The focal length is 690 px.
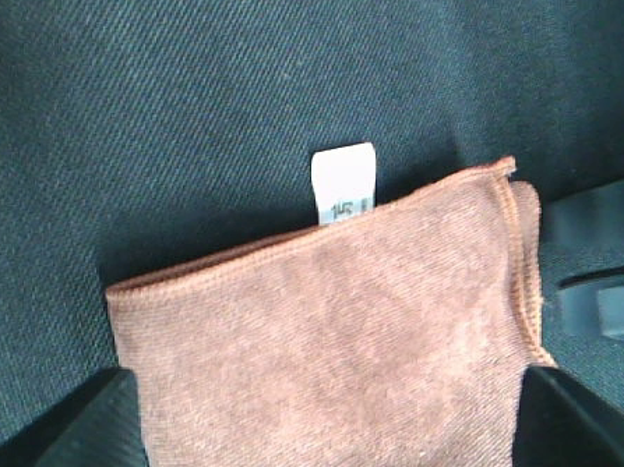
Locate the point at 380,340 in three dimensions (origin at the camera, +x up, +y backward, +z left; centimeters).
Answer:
(-4.4, -28.0, -2.8)

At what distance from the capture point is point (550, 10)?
1.074 ft

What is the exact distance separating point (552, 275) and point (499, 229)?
46 millimetres

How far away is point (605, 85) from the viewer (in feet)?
1.148

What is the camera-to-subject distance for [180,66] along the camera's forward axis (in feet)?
0.772

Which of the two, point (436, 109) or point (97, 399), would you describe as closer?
point (97, 399)

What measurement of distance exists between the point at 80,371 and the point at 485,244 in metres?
0.178

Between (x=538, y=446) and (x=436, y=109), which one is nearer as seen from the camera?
(x=538, y=446)

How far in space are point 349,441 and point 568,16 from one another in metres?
0.226

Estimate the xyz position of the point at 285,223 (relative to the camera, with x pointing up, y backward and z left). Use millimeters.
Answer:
(4, -258, 10)

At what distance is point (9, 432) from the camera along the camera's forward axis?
21.2 cm

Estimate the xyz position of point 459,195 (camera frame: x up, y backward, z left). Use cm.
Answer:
(1.6, -29.8, -6.4)

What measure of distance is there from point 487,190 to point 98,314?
0.174 meters

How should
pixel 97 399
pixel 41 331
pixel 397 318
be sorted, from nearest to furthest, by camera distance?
pixel 97 399
pixel 41 331
pixel 397 318

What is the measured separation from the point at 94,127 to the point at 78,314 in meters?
0.060

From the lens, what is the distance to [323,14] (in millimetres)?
263

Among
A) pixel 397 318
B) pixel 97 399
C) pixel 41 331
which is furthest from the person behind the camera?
pixel 397 318

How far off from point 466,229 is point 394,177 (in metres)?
0.044

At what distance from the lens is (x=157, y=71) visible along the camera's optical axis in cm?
23.1

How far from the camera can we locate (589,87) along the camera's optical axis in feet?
1.127

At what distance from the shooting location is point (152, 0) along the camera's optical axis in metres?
0.230

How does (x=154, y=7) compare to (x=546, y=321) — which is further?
(x=546, y=321)

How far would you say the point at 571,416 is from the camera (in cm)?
9.7
